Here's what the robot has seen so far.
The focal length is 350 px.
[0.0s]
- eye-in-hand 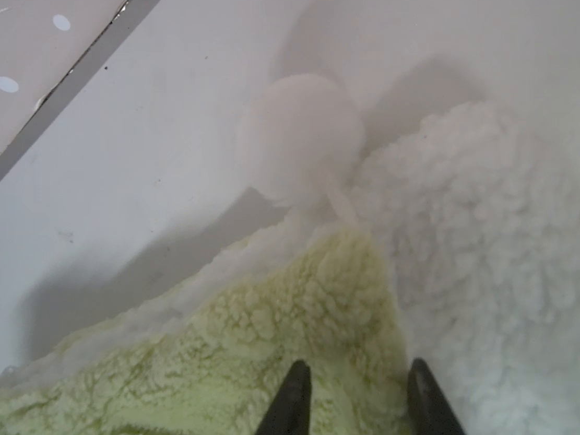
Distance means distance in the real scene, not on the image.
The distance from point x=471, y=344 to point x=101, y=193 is 19 centimetres.
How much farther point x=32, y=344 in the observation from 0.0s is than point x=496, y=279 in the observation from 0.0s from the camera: 13 centimetres.
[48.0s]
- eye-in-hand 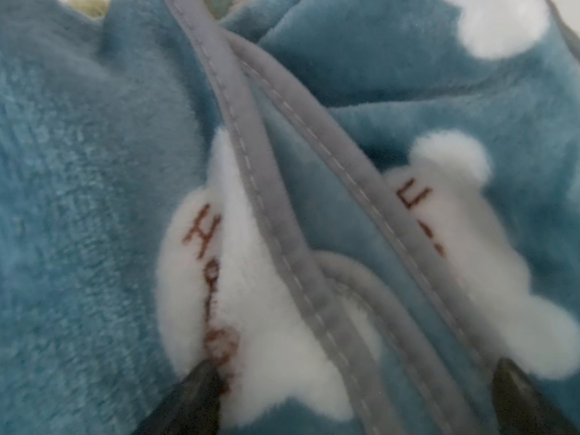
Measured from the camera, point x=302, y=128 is 10 centimetres away.
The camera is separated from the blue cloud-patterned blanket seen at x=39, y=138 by 9 centimetres.
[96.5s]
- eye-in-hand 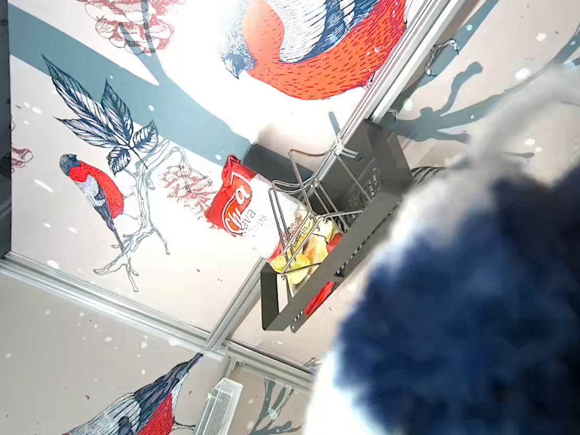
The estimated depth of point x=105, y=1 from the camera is 53 centimetres.
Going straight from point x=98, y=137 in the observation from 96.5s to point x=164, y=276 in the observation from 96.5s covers 36 centimetres.
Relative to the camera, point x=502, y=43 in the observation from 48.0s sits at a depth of 9 centimetres.
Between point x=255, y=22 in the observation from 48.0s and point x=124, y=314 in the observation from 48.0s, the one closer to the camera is point x=124, y=314 in the observation from 48.0s.
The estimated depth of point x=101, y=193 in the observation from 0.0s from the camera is 21 centimetres.
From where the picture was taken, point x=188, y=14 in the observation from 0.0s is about 19 centimetres away.
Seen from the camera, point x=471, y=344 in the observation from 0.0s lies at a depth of 9 centimetres.
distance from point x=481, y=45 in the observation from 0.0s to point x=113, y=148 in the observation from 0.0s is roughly 19 centimetres
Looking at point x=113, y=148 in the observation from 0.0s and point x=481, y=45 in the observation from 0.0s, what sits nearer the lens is point x=481, y=45 in the observation from 0.0s.
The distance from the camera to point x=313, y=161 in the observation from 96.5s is 64 centimetres.
